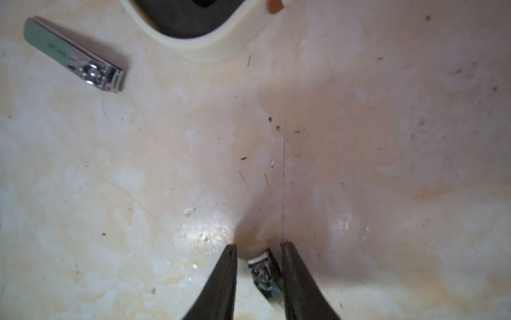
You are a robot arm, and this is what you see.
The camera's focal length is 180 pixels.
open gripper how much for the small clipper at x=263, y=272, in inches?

0.6 in wide.

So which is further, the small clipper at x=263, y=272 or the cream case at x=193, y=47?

The small clipper is further away.

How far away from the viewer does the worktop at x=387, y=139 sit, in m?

I'd estimate 0.085 m.

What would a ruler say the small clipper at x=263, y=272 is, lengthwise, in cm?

I'd guess 2.5 cm.

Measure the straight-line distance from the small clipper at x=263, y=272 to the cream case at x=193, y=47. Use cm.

Estimated: 10.6 cm.

